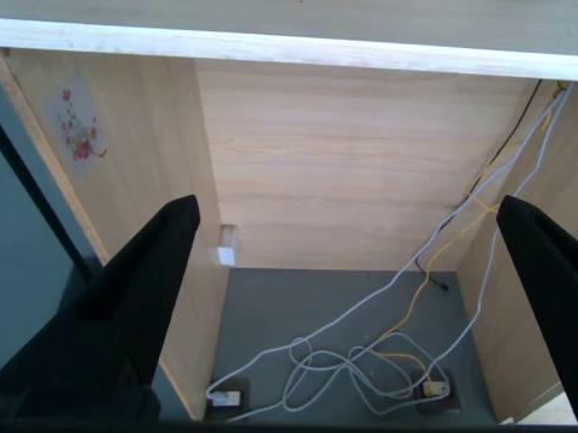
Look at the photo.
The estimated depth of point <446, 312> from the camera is 1.204 m.
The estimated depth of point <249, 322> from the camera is 1.186 m.
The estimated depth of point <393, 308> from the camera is 1.210 m.
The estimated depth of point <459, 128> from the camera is 0.897 m.
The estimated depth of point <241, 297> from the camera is 1.239 m.
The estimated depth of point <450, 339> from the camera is 1.150 m.
